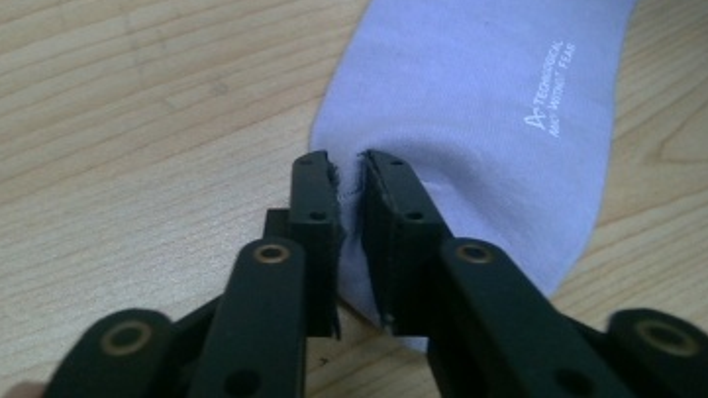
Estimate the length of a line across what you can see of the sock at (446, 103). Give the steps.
True span ≈ 8.2 cm
Endpoints: (336, 75), (608, 146)
Span in pixels = √((608 − 336)² + (146 − 75)²) = 281 px
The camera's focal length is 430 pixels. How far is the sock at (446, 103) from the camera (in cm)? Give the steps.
Depth = focal length × true span / span in pixels = 430 × 8.2 / 281 = 12.5 cm
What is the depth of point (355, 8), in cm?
14.4
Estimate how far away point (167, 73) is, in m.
0.13
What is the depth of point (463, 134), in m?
0.10
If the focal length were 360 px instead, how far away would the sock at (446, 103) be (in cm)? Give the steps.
Depth = focal length × true span / span in pixels = 360 × 8.2 / 281 = 10.5 cm
